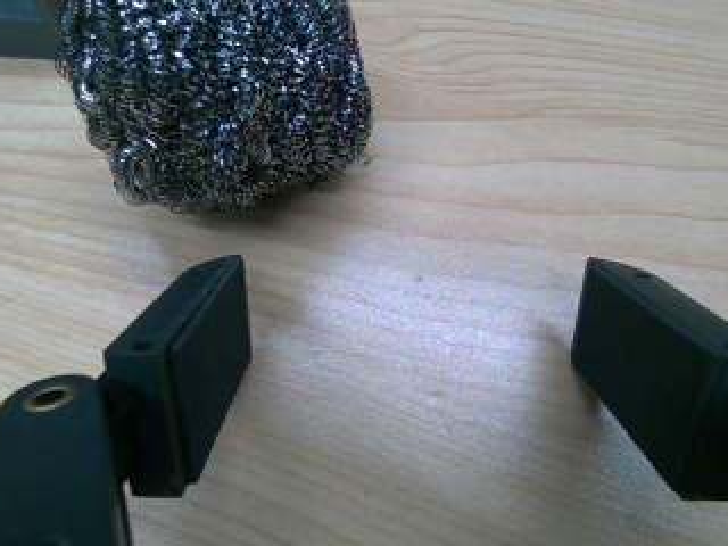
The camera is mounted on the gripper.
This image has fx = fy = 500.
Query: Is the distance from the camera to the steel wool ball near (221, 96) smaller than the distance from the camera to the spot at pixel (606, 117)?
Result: yep
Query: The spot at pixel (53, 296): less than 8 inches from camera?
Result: yep
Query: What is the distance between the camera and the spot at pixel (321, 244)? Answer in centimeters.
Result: 11.9 centimeters
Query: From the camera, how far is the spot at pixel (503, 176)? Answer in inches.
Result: 5.1 inches
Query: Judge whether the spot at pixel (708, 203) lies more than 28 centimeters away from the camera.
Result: nope
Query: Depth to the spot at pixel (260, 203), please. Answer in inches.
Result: 4.9 inches
